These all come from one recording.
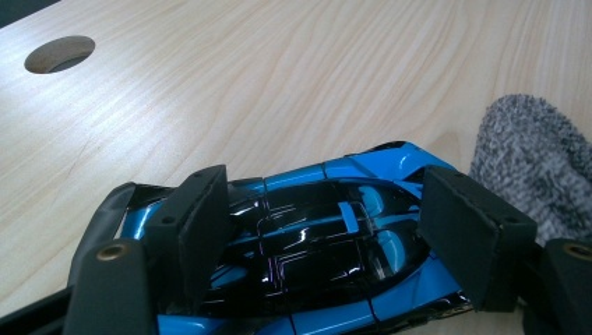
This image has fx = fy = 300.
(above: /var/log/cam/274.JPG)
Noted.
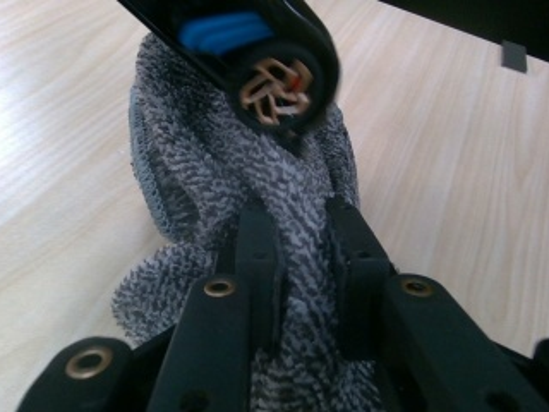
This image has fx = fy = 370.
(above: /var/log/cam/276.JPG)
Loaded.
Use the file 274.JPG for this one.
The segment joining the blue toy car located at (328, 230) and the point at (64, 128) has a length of 7 inches.
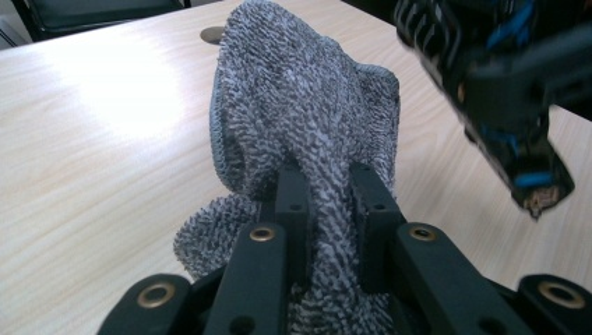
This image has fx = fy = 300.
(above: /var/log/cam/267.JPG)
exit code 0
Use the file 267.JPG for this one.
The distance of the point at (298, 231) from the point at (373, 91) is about 3 inches.
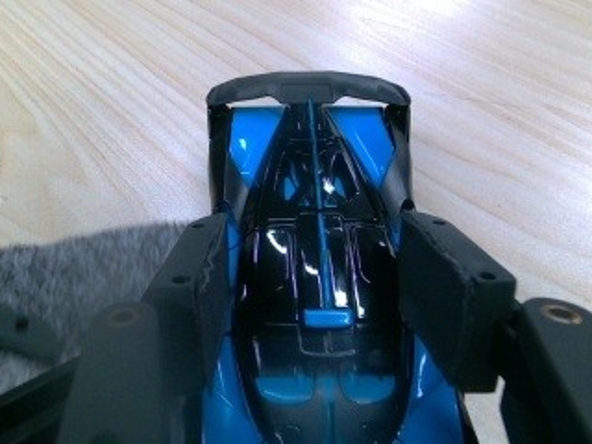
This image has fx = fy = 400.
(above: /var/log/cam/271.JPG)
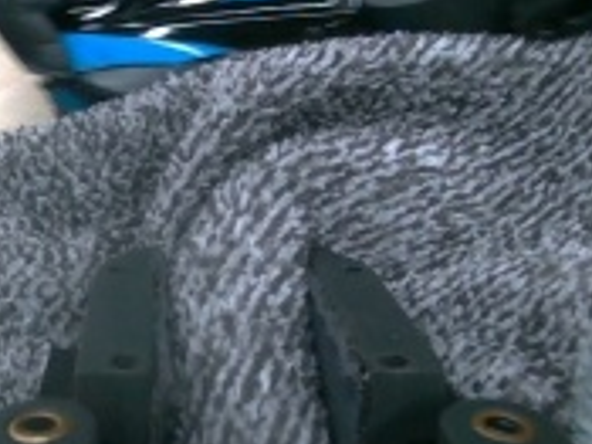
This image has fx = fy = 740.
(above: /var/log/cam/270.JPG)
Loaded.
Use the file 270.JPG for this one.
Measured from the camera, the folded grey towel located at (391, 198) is 4 inches away.
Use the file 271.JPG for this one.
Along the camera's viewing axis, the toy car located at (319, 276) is 3 inches out.
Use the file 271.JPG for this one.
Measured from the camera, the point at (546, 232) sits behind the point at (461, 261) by 3 inches.
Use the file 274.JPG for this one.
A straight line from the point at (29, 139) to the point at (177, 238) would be 7 inches long.
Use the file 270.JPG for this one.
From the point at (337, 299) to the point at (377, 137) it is 1 inch.
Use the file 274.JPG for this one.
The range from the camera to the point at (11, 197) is 6 inches.
